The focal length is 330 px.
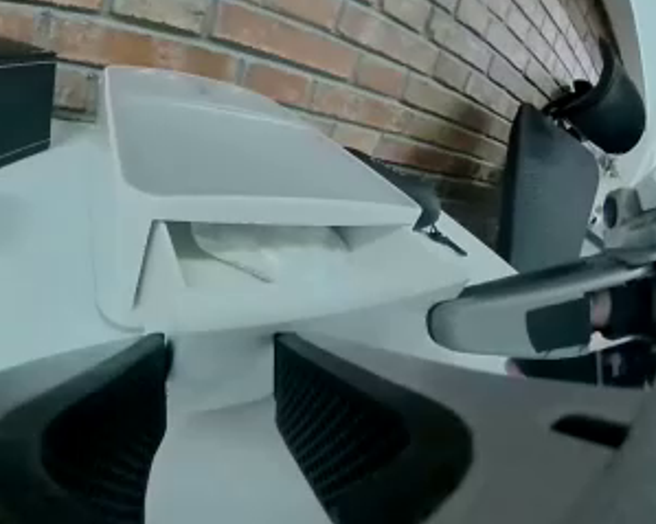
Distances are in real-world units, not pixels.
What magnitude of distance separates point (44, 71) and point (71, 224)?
136 millimetres

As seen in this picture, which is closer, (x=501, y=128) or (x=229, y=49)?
(x=229, y=49)

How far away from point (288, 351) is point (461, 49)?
2.194 feet

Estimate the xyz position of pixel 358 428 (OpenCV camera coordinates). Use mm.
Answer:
(9, 40, 82)

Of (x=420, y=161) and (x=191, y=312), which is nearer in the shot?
(x=191, y=312)

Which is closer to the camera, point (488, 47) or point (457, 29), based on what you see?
point (457, 29)

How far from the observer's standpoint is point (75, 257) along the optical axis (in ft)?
0.521

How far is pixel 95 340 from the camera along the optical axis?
0.134 m

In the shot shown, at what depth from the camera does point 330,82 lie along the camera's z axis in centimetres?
44.3

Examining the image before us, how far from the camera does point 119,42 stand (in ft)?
0.815

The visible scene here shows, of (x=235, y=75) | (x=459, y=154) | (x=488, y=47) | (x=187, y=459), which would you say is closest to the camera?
(x=187, y=459)

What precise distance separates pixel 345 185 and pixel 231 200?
0.211ft

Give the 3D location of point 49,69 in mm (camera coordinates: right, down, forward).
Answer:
(-215, -148, 167)

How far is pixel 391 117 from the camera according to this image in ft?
1.843

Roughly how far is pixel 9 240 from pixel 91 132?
20.0cm

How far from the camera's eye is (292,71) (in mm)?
397

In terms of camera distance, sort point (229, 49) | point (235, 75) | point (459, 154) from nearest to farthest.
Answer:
point (229, 49) → point (235, 75) → point (459, 154)

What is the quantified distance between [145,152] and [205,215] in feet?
0.126

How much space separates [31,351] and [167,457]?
7.6 centimetres

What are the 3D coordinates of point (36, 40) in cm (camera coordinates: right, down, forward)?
(-28.4, -21.8, 19.3)

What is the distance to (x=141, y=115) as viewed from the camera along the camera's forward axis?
166 mm

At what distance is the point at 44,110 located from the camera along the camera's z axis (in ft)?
0.609

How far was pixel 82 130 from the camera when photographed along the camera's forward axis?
10.55 inches
